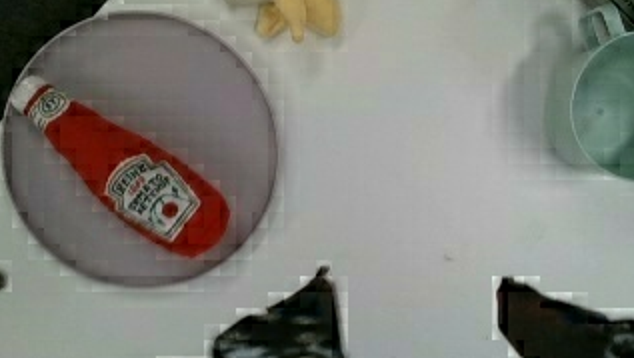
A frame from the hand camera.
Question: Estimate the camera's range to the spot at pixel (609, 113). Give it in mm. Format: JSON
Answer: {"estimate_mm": 564}

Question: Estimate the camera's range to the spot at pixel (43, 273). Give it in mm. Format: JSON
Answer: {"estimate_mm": 548}

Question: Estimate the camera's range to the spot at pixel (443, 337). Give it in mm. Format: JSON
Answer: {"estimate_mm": 571}

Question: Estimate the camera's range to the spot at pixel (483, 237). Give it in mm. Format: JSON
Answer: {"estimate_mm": 576}

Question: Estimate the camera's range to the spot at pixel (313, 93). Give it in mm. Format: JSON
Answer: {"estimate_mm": 569}

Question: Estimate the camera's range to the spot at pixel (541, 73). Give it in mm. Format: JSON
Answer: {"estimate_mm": 582}

